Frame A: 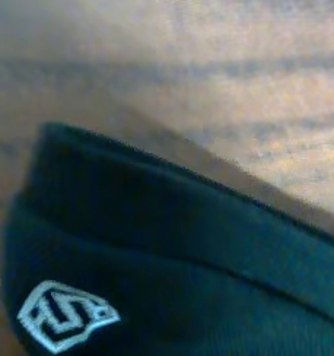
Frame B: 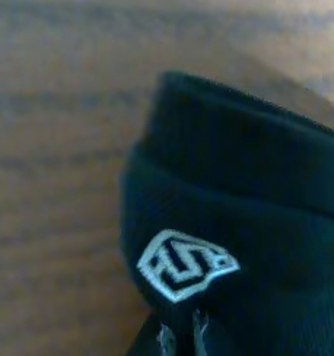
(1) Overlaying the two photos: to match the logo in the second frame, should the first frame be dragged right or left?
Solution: right
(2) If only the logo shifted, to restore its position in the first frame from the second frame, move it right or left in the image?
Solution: left
